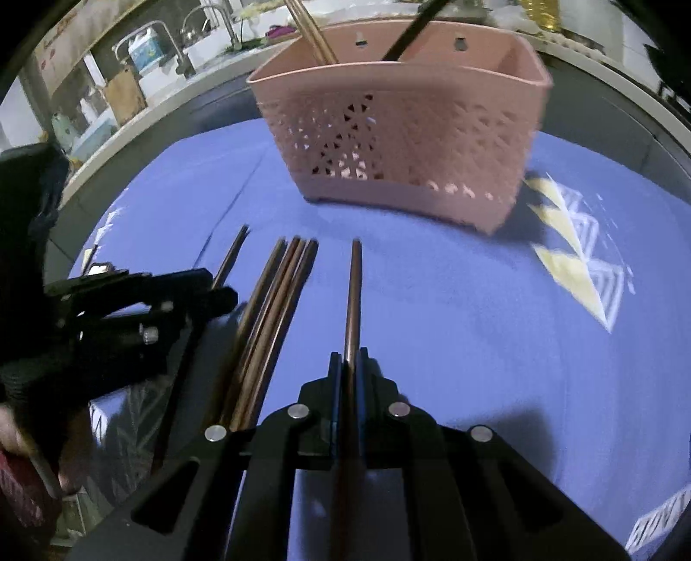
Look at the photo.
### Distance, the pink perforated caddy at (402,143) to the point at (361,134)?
0.023 m.

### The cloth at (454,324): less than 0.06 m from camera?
No.

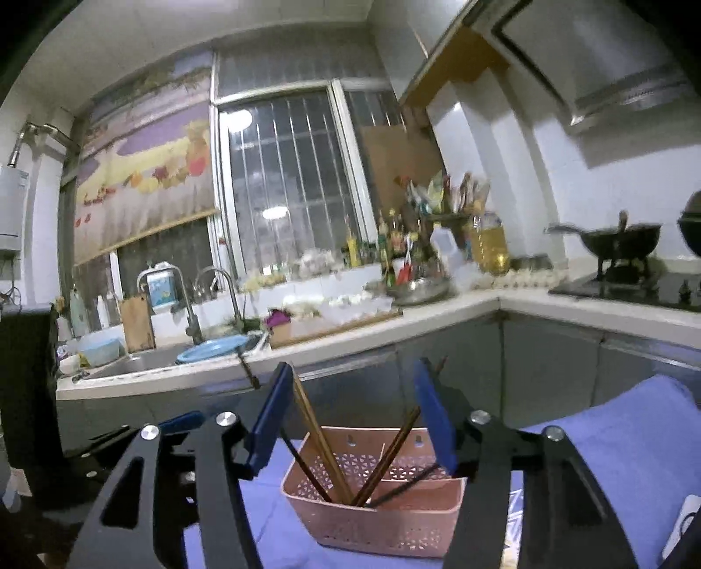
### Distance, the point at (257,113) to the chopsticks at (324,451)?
1.734 m.

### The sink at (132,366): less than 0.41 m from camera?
No.

